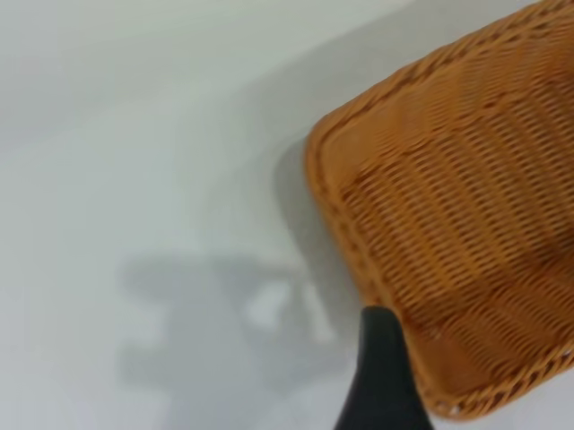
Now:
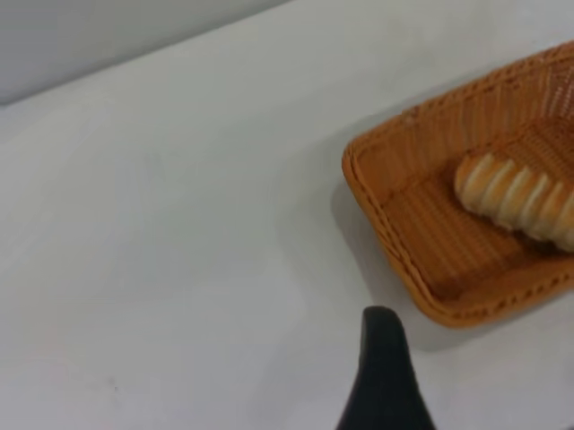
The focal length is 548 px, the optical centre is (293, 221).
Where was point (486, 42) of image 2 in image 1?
out of view
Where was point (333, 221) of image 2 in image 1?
[276, 213]
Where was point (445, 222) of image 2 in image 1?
[428, 220]
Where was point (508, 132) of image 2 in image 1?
[517, 87]
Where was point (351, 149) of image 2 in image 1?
[318, 142]
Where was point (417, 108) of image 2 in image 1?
[415, 70]
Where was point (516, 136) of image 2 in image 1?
[524, 93]
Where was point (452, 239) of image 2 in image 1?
[436, 245]
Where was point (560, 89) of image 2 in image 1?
out of view
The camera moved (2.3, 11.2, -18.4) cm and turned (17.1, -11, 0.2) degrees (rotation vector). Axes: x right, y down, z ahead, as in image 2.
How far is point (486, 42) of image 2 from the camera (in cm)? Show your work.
Match in image 1: out of view, so can't triangulate
Estimated depth ~ 65.1 cm
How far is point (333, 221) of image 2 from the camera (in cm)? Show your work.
Match in image 1: (276, 213)
Lens distortion: small
With the camera's turn undone = (276, 213) rotated by (-17.1, 11, -0.2) degrees = (385, 382)
Disparity in y = 382 - 221 = 161 px
Pixels from centre = 382 - 221 = 161 px
Depth = (focal length * move down - pixels from centre * move ahead) / disparity = (548 * 11.2 - 161 * (-18.4)) / 161 = (6137.6 - (-2962.4)) / 161 = 9100 / 161 = 56.5 cm
